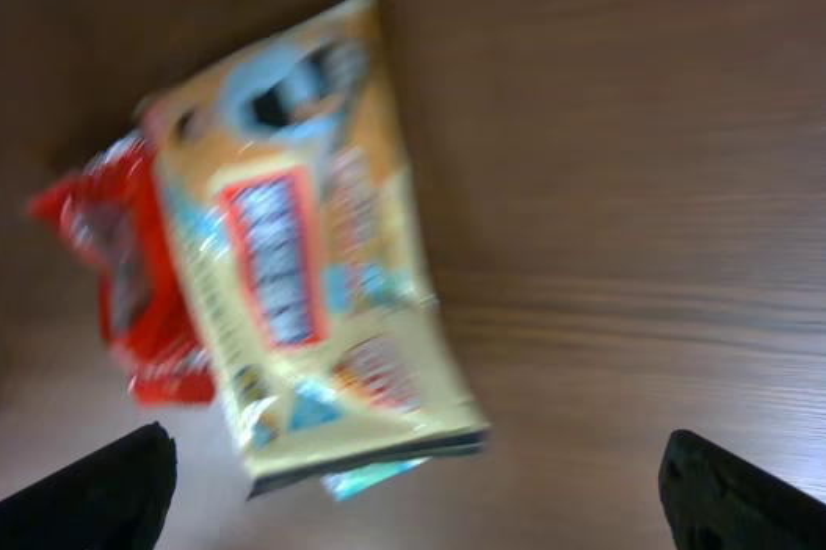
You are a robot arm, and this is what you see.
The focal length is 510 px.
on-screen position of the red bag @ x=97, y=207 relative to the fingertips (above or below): above
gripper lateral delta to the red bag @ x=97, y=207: left 18 centimeters
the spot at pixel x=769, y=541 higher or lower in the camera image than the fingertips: lower
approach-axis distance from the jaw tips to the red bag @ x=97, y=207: 19 centimeters
